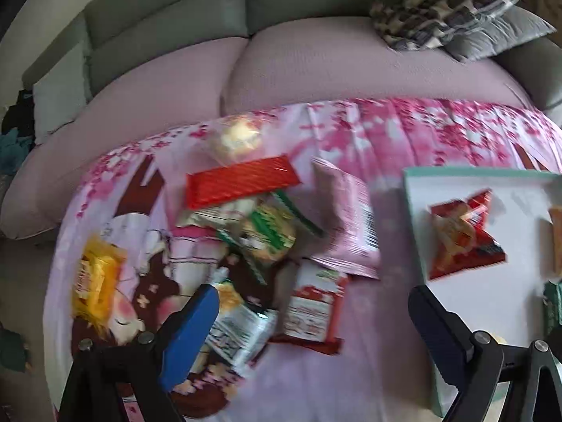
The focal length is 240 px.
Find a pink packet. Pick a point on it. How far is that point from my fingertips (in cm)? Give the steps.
Where the fingertips would meet: pixel (311, 283), depth ≈ 13.1 cm
Pink packet: pixel (351, 252), depth ≈ 18.1 cm
Forward = object depth - fingertip depth = 18.1 - 13.1 = 5.0 cm
Right of the fingertips ≈ 3.0 cm
Down from the fingertips ≈ -1.0 cm
Distance = √(forward² + right² + down²) = √(5.0² + 3.0² + (-1.0)²) = 5.9 cm
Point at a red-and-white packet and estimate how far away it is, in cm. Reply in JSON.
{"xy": [312, 316], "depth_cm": 17.5}
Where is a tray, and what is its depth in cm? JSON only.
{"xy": [500, 300], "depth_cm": 17.7}
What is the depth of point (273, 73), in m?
0.399
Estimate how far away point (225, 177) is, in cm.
24.3
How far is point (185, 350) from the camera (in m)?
0.072
